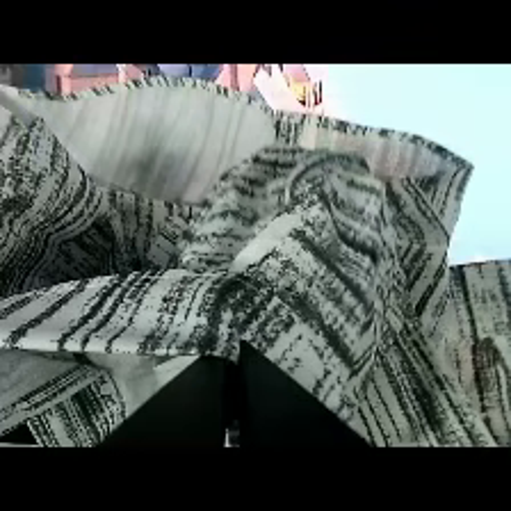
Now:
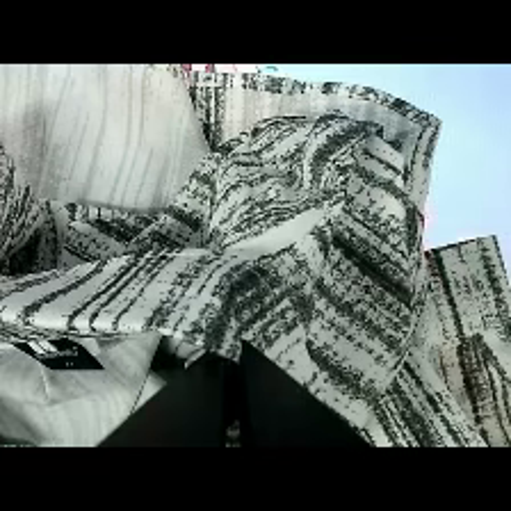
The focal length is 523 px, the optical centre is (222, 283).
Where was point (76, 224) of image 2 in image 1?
[173, 218]
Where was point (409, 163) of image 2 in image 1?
[443, 194]
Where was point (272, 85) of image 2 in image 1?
[340, 126]
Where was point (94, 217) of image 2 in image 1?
[186, 215]
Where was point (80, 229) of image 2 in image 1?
[176, 221]
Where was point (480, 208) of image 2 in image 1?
[502, 235]
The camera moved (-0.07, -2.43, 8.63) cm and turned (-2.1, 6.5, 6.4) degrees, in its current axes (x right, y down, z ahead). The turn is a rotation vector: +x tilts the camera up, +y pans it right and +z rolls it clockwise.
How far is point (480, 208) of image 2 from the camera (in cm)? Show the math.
Same point in image 1: (502, 235)
Lens distortion: small
With the camera's turn undone = (502, 235) rotated by (2.1, -6.5, -6.4) degrees = (423, 192)
Disparity in x = 423 - 480 = -57 px
Pixels from centre = 423 - 222 = 201 px
Depth = (focal length * move right - pixels from centre * move ahead) / disparity = (523 * (-0.07) - 201 * 8.63) / (-57) = (-36.61 - 1734.63) / (-57) = -1771.24 / (-57) = 31.1 cm
